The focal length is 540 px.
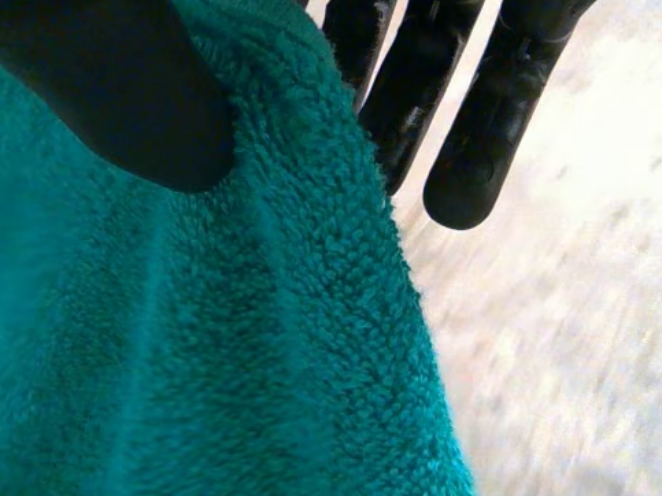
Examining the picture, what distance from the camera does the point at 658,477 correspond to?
541 mm

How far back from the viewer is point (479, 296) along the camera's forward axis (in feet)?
2.118

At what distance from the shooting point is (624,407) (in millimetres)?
572

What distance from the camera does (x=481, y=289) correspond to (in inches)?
25.57

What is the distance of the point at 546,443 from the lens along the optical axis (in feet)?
1.862

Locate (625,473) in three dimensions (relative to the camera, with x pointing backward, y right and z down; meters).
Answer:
(-0.547, 0.280, 0.214)

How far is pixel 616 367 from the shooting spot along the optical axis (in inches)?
23.18

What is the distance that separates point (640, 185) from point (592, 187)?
0.175 ft

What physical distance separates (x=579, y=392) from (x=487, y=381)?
0.296ft

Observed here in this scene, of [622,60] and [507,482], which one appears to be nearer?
[507,482]

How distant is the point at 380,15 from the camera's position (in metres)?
0.478

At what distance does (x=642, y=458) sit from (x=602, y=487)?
0.157 ft

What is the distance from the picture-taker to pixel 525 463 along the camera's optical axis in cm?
56.1

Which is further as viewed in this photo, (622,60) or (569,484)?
(622,60)

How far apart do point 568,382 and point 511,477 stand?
0.114m

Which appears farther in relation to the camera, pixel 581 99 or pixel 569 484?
pixel 581 99

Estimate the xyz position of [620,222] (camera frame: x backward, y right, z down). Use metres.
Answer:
(-0.658, 0.340, -0.031)

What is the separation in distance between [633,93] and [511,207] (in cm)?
24.0

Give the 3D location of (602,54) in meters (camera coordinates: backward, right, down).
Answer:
(-0.769, 0.383, -0.274)

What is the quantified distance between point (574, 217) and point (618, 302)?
0.112 m

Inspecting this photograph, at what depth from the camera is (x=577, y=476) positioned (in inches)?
21.71
